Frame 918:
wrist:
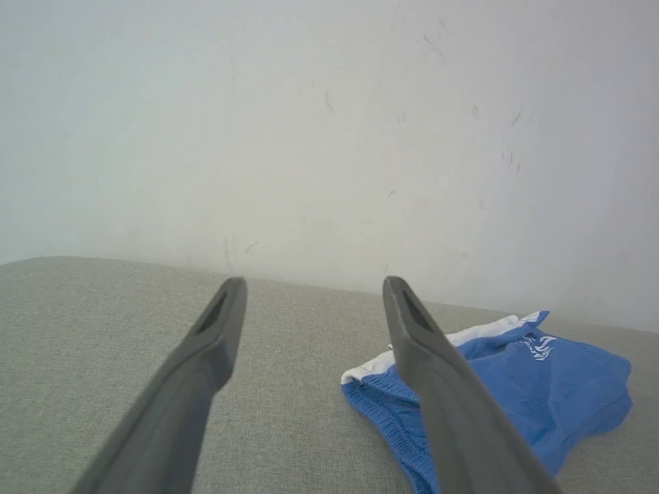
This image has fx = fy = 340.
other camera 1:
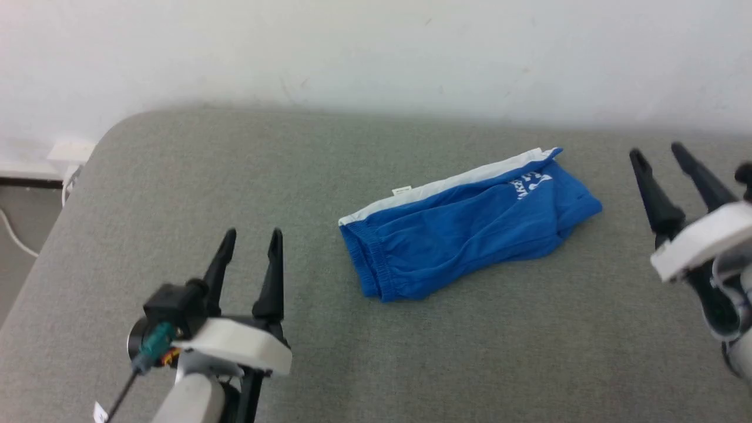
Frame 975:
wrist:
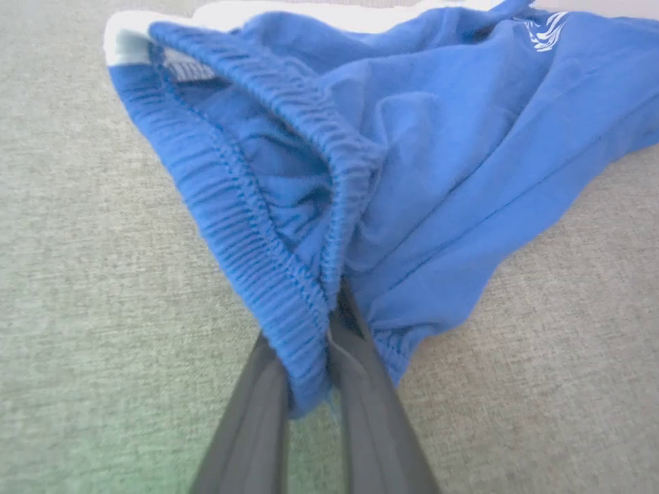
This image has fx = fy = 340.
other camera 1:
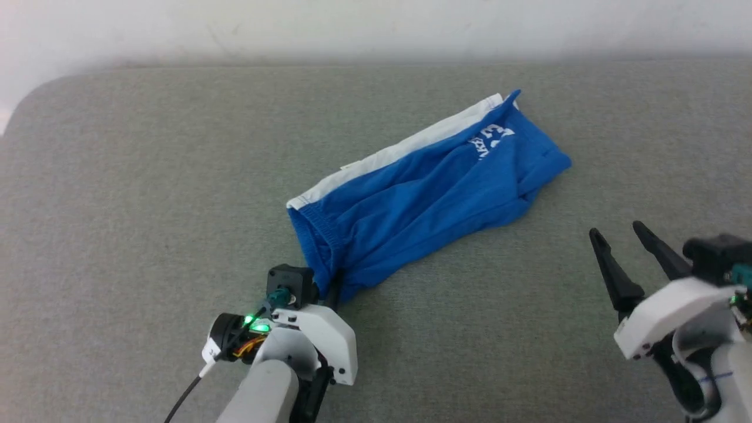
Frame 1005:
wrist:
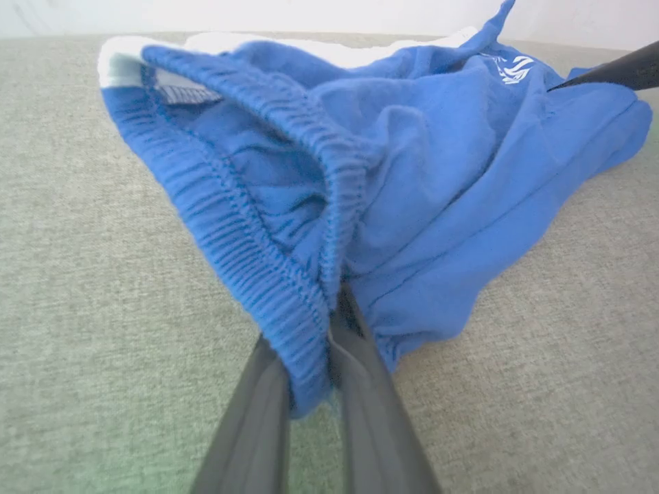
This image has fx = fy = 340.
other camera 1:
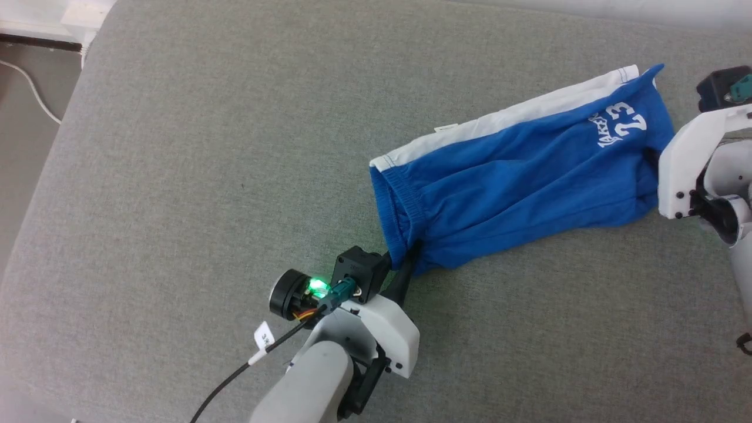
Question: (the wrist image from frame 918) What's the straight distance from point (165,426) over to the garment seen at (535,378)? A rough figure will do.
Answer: Around 331 millimeters.

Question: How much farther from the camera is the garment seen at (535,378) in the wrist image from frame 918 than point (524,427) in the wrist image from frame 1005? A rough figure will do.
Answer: 190 millimeters.

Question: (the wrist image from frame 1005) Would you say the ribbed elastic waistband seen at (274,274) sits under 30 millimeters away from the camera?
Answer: No.

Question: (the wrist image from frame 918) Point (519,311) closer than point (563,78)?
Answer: No.

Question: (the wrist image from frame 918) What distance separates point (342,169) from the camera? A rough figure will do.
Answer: Around 501 millimeters.

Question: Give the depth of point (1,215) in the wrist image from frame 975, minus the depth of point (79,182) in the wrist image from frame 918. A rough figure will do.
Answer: -374 millimeters.

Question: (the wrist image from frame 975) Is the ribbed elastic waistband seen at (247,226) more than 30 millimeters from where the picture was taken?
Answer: Yes.

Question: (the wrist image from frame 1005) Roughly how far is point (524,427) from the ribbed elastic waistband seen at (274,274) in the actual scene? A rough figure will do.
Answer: Around 98 millimeters.

